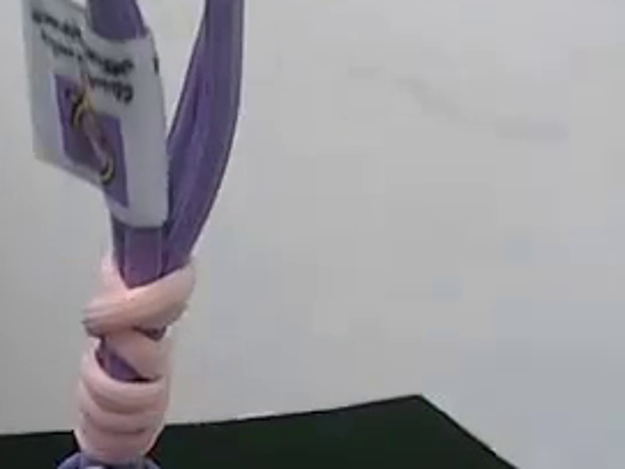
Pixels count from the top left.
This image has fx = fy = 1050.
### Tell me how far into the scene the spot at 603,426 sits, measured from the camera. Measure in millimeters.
Depth: 685 mm.

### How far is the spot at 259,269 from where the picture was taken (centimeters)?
Around 97.0 cm.

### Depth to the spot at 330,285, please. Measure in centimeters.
Looks like 90.1 cm.

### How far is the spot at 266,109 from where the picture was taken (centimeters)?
It's roughly 96.6 cm from the lens.

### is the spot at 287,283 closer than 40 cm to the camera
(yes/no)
no

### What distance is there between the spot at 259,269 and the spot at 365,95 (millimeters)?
Around 191 mm.

